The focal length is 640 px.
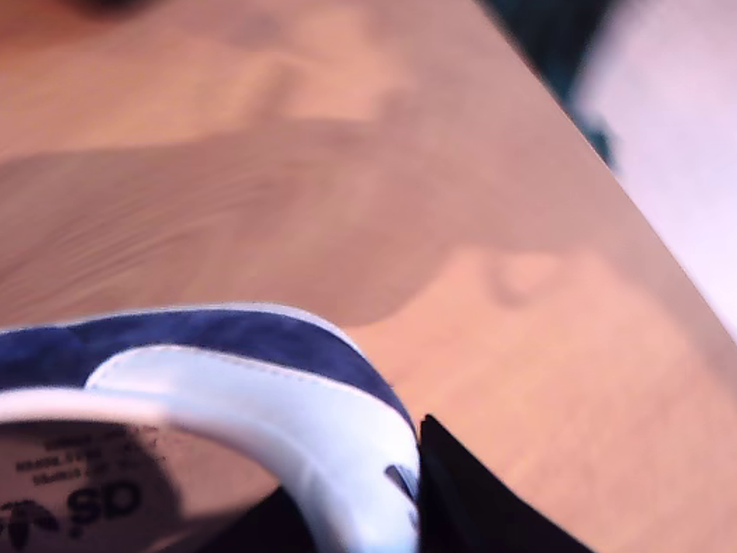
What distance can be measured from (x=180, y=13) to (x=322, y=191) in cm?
11.2

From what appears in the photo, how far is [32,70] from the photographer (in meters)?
0.32

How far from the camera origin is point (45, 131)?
0.32 metres

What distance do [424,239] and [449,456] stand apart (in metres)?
0.21

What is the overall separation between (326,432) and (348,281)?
21.8 centimetres

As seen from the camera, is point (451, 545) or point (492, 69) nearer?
point (451, 545)

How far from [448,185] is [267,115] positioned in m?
0.10

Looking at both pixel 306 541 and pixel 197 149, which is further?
pixel 197 149

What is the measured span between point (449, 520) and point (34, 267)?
28.4 centimetres

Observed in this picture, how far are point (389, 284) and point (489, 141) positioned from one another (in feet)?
0.28

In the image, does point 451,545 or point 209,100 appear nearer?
point 451,545

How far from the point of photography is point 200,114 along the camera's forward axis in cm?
31.8

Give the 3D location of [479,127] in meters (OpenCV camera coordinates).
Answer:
(0.054, -0.073, 0.316)

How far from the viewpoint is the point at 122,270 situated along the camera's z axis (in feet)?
1.03

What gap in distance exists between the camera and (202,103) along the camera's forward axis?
31.9 cm

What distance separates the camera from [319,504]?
0.09 metres

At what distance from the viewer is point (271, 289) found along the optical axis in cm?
31.2

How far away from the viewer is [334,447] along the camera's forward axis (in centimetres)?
9.4

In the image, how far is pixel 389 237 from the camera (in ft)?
1.03

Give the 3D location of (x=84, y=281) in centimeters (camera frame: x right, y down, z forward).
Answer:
(-13.8, 0.3, 31.4)

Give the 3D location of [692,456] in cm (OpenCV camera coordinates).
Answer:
(15.6, 8.7, 30.4)
